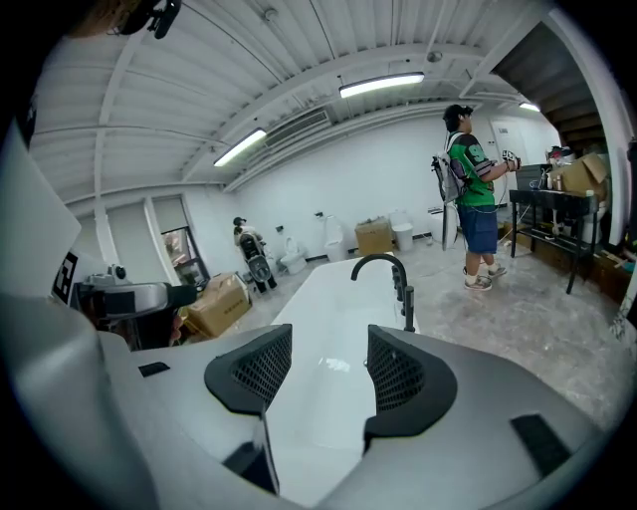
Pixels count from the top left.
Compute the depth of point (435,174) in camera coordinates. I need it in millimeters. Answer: The depth is 2486 mm.
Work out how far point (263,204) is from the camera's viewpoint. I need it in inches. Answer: Close to 147.6 in.
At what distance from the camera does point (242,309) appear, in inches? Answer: 84.1 in or so.
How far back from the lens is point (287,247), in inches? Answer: Somewhere near 138.8 in.
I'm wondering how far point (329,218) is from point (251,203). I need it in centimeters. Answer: roughly 236.2 cm
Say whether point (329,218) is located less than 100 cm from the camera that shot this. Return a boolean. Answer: false
